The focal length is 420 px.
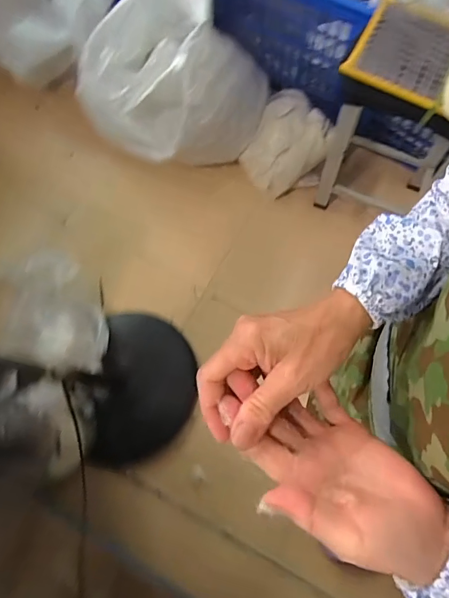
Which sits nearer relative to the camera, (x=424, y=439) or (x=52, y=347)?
(x=424, y=439)

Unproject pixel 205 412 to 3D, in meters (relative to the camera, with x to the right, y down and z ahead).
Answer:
(-0.010, 0.071, 0.293)

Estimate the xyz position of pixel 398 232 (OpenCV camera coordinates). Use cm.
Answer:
(13.8, -5.3, 31.3)

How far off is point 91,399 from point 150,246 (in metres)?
0.428

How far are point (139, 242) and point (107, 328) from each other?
0.822 ft

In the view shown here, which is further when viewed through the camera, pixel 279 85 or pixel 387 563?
pixel 279 85

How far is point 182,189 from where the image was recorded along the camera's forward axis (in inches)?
48.89

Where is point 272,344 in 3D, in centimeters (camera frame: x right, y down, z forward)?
(3.3, 2.8, 28.2)

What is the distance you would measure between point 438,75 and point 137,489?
3.888 feet

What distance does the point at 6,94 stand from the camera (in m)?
1.299

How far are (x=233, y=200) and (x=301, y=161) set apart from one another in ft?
0.806

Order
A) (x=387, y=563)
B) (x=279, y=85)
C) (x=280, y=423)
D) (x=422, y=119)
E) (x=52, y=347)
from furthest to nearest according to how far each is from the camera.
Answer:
(x=279, y=85) → (x=52, y=347) → (x=422, y=119) → (x=280, y=423) → (x=387, y=563)

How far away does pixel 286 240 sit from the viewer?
4.154 ft

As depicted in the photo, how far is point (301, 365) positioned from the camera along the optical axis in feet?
0.915

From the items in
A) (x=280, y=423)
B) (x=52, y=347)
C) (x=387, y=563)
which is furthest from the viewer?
(x=52, y=347)

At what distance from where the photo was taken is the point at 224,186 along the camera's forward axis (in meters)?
1.276

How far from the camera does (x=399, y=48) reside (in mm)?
765

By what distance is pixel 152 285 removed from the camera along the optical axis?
49.41 inches

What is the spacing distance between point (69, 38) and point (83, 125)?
0.849 feet

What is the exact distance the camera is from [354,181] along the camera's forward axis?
142.9cm

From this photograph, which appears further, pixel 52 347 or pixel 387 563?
pixel 52 347

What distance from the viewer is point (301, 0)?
935mm

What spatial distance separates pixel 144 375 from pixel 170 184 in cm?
54.7
